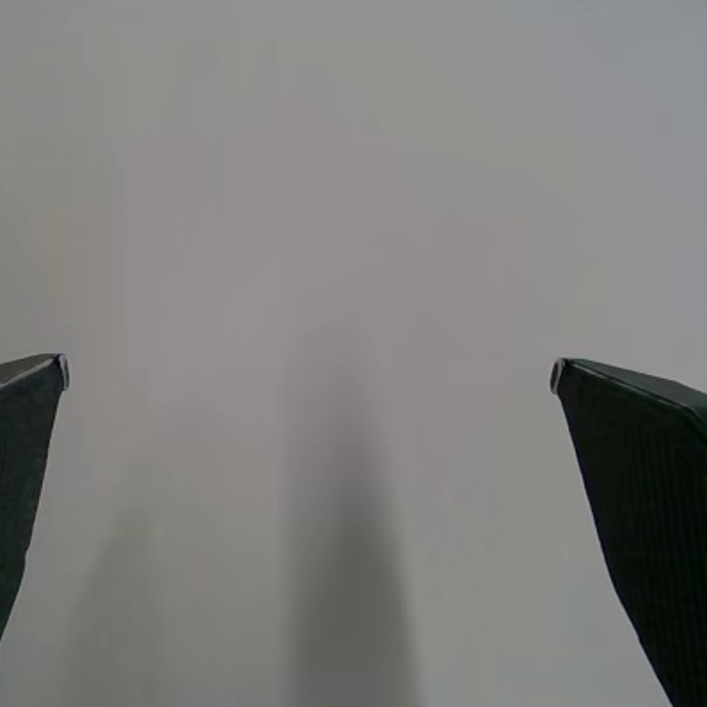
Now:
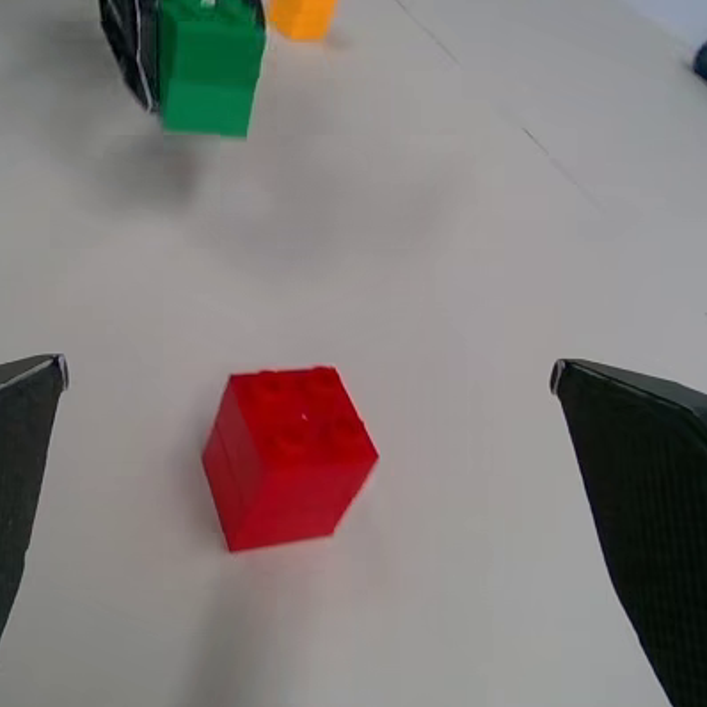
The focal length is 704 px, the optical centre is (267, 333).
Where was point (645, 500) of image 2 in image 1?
on the gripper
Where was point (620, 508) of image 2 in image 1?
on the gripper
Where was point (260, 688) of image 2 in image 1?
[426, 602]
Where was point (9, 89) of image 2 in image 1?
out of view
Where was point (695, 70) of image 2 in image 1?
out of view
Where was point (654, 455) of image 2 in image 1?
on the gripper
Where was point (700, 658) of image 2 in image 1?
on the gripper
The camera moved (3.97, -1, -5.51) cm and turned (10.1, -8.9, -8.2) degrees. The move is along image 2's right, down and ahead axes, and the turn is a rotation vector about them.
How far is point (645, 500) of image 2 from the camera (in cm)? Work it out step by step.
In image 1: it moves with the camera, so can't triangulate
Depth ≈ 7.9 cm
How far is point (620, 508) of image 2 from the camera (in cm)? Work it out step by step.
In image 1: it moves with the camera, so can't triangulate
Depth ≈ 8.4 cm
